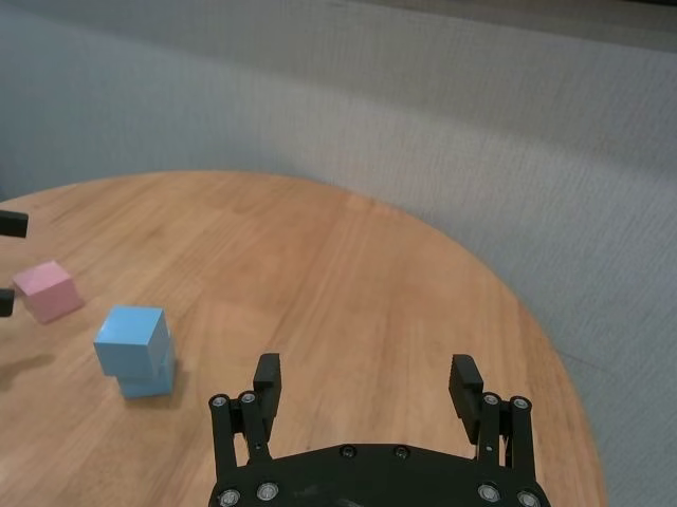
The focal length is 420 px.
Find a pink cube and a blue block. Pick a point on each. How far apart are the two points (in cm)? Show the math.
Pink cube: at (46, 284), depth: about 30.5 cm
Blue block: at (132, 338), depth: about 23.5 cm
Difference in the image plane: about 10.3 cm
Depth difference = 30.5 - 23.5 = 7.0 cm
Total distance = sqrt(difference in the image plane^2 + depth difference^2) = sqrt(10.3^2 + 7.0^2) = 12.5 cm
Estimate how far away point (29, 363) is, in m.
0.284
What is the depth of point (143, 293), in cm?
35.1
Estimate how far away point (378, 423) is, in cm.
27.2
